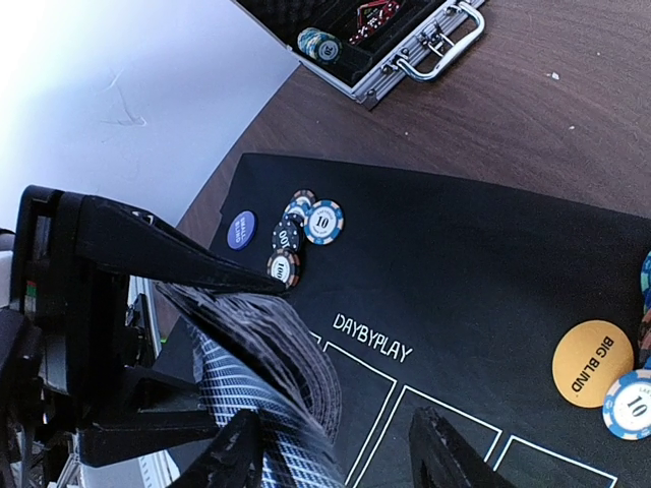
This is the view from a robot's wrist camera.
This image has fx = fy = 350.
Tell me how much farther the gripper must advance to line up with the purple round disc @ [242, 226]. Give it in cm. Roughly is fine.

30

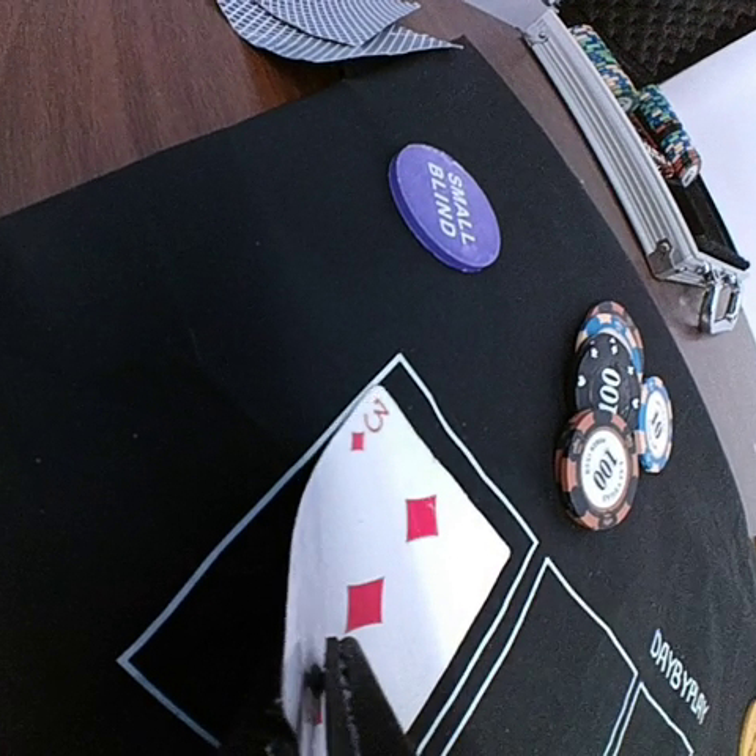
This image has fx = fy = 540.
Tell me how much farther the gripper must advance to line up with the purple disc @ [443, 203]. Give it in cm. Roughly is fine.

10

